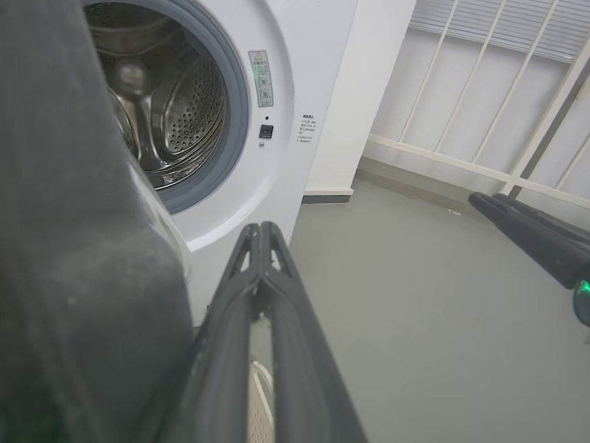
Seen from the camera, the surface at (x=447, y=21) lies at a depth of 1.6 m.
Between the surface at (x=389, y=120) and the surface at (x=530, y=31), the nearer to the camera turns out to be the surface at (x=530, y=31).
The surface at (x=407, y=217) has a depth from the camera of 1.5 m.
In this image, the depth of the surface at (x=300, y=30) is roughly 0.4 m.
In this image, the depth of the surface at (x=203, y=261) is roughly 0.6 m.
The distance between the lens and the surface at (x=432, y=251) is 1.3 m.
